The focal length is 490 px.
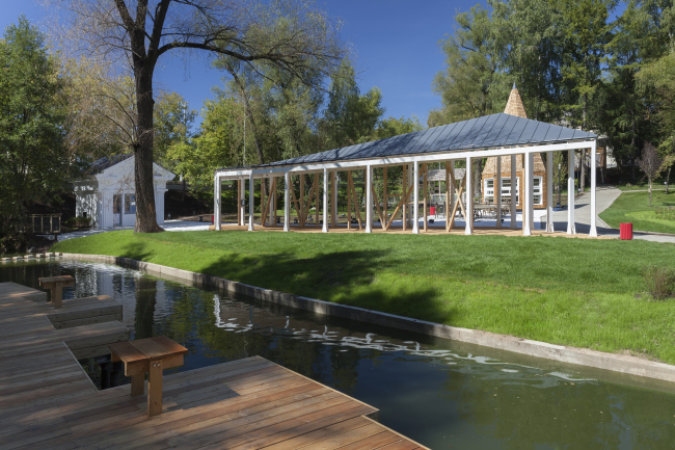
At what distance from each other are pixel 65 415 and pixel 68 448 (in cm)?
63

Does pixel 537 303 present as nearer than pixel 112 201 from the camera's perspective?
Yes

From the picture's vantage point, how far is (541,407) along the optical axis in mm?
5293

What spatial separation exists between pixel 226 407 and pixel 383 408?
1780 millimetres

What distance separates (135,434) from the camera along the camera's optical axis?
385cm

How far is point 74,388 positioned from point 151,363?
1061 millimetres

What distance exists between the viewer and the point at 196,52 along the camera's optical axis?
21.0 meters

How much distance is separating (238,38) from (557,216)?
1896cm

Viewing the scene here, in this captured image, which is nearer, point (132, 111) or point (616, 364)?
point (616, 364)

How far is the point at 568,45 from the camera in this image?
44.3 m

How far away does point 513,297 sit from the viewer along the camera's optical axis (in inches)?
330

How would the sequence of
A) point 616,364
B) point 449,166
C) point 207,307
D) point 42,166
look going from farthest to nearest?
point 42,166
point 449,166
point 207,307
point 616,364

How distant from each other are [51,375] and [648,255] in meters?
11.5

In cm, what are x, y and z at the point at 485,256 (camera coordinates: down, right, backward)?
(73, 348, -1145)

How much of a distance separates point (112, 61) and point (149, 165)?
4.62 meters

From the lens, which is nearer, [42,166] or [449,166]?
[449,166]

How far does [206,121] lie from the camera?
42969 mm

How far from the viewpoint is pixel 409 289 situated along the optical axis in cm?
966

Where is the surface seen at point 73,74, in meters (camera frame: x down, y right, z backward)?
(-8.29, -14.55, -26.77)

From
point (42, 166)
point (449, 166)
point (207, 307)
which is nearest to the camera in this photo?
point (207, 307)

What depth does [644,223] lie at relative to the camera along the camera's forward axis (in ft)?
67.6

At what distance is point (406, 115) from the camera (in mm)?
68500

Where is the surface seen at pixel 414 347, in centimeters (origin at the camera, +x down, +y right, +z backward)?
(191, 121, -759)
